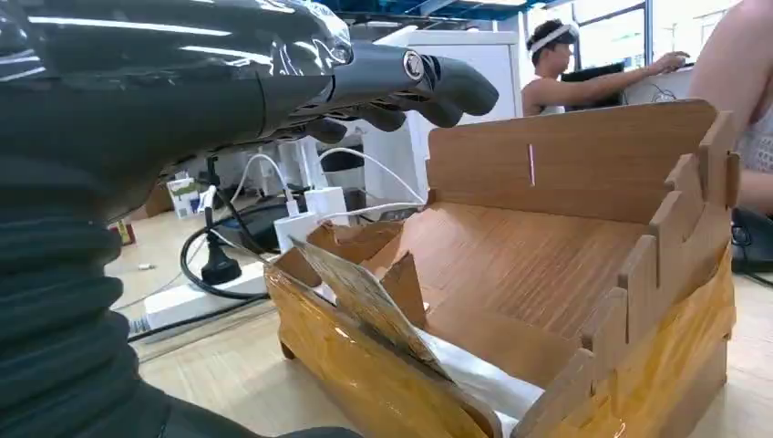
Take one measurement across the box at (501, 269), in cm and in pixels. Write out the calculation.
Physical span ≈ 23.8 cm
Opposite edges: (268, 269), (729, 269)
Span in pixels = 729 - 268 = 461 px
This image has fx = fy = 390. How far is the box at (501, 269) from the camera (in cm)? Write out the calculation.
Depth = focal length · physical span / span in pixels = 390 · 23.8 / 461 = 20.1 cm
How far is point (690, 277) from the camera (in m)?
0.150
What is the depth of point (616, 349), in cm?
11.9
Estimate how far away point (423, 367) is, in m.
0.130
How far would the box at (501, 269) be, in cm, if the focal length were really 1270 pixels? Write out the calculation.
Depth = focal length · physical span / span in pixels = 1270 · 23.8 / 461 = 65.6 cm
